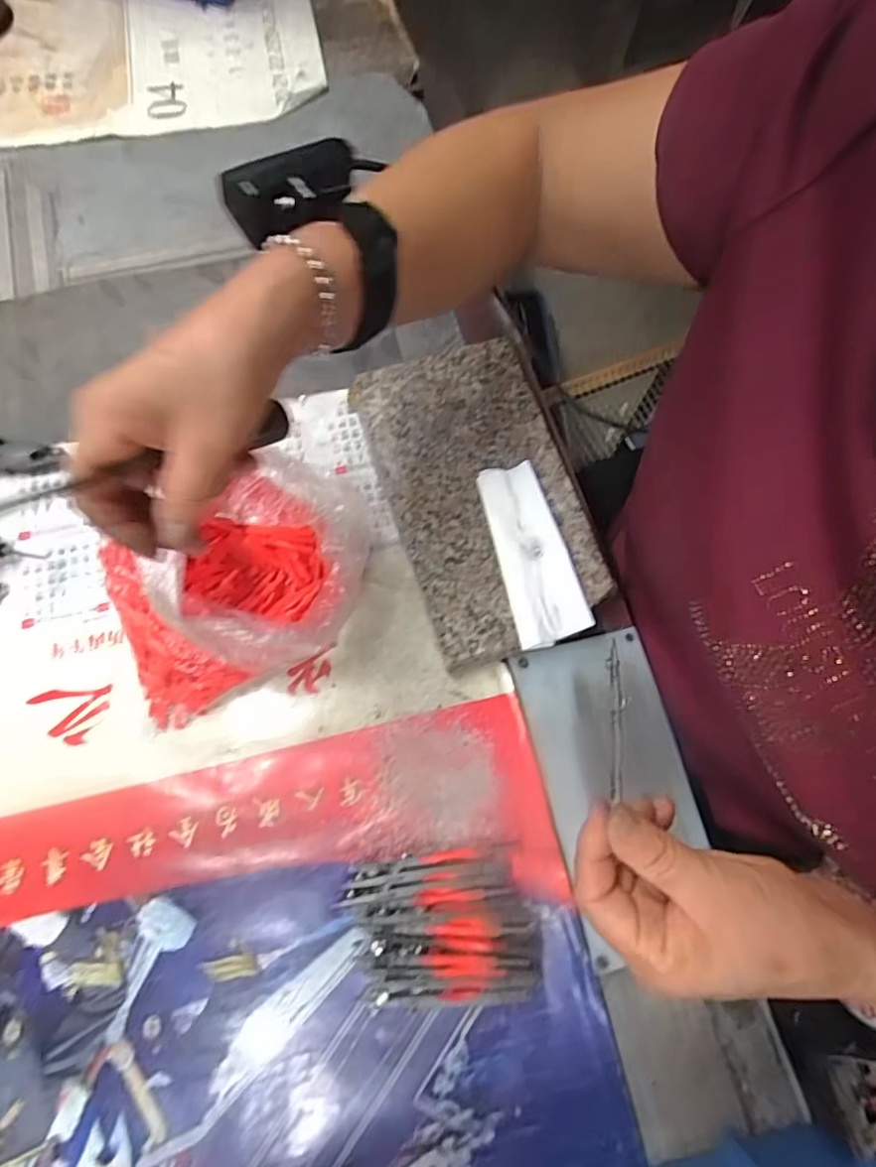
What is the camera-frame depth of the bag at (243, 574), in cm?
36.9
